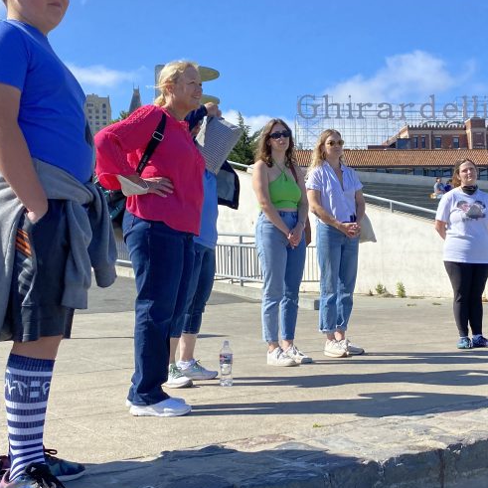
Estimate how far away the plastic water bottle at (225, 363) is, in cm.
472.3
